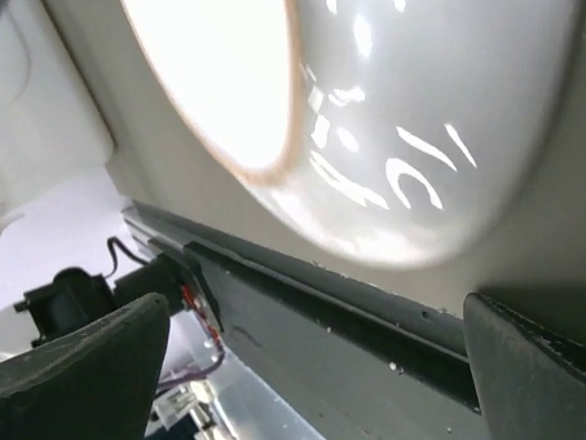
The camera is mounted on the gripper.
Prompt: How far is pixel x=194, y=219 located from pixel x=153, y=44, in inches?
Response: The real-world distance between pixel x=194, y=219 and pixel x=153, y=44 is approximately 8.6 in.

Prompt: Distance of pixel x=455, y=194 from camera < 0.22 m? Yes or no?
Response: Yes

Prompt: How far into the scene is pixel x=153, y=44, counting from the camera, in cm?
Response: Along the camera's viewing axis, pixel x=153, y=44 is 19.4 cm out.

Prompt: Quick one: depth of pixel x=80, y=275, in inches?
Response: The z-distance from the camera to pixel x=80, y=275 is 20.3 in.

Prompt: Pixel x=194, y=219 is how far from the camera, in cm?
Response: The distance between the lens and pixel x=194, y=219 is 40.2 cm.

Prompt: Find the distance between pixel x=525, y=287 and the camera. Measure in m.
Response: From the lens, pixel x=525, y=287 is about 0.123 m away.

